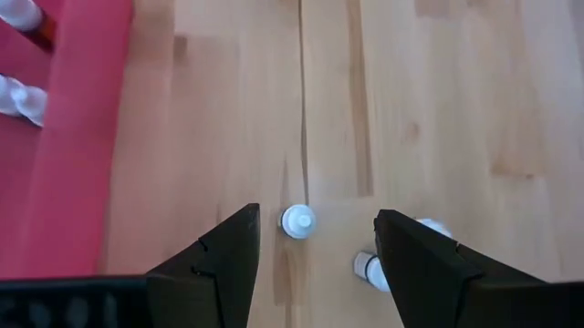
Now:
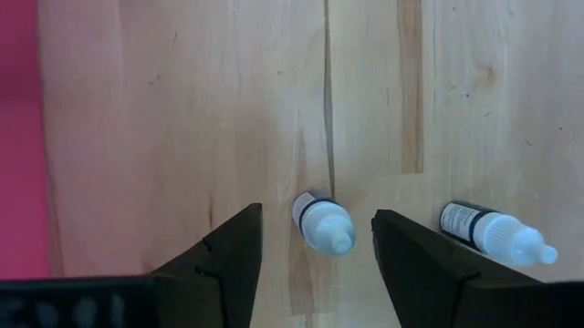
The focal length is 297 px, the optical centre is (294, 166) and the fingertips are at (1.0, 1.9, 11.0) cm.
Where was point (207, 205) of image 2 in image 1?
[215, 213]
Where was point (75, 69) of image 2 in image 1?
[138, 119]
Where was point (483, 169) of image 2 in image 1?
[417, 194]
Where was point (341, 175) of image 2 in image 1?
[314, 196]
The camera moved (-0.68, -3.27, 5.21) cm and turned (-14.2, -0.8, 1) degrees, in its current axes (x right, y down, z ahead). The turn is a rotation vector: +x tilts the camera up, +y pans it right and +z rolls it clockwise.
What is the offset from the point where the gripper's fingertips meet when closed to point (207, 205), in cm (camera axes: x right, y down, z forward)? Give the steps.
Same point in image 1: (215, 213)
Lens distortion: small
Corrected for the turn = (215, 213) rotated by (14.2, 0.8, -1) degrees = (220, 140)
Disparity in y = 140 - 205 = -65 px
Pixels from centre = 140 - 166 = -26 px
Depth = (focal length * move down - pixels from centre * move ahead) / disparity = (297 * (-3.27) - (-26) * 5.21) / (-65) = (-971.19 - (-135.46)) / (-65) = -835.73 / (-65) = 12.9 cm
Right of the camera = (x - centre x) * depth / focal length = (207 - 294) * 12.9 / 297 = -3.8 cm
Down from the camera = (y - centre y) * depth / focal length = (205 - 166) * 12.9 / 297 = 1.7 cm
From the fingertips = (right, down, depth) - fingertips = (-3.8, 1.7, 12.9) - (1.0, 1.9, 11.0) = (-4.8, -0.2, 1.9) cm
Is that point where the fingertips would close? no
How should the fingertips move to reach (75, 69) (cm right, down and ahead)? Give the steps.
Same point in image 1: (138, 119)
Lens distortion: small
Corrected for the turn = (138, 119) rotated by (14.2, 0.8, -1) degrees = (131, 42)
Disparity in x = 131 - 75 = 56 px
Pixels from centre = 131 - 294 = -163 px
Depth = (focal length * move right - pixels from centre * move ahead) / disparity = (297 * (-0.68) - (-163) * 5.21) / 56 = (-201.96 - (-849.23)) / 56 = 647.27 / 56 = 11.6 cm
Right of the camera ≈ -8.7 cm
Down from the camera ≈ -3.9 cm
From the fingertips = (right, down, depth) - fingertips = (-8.7, -3.9, 11.6) - (1.0, 1.9, 11.0) = (-9.7, -5.8, 0.6) cm
Is that point where the fingertips would close? no
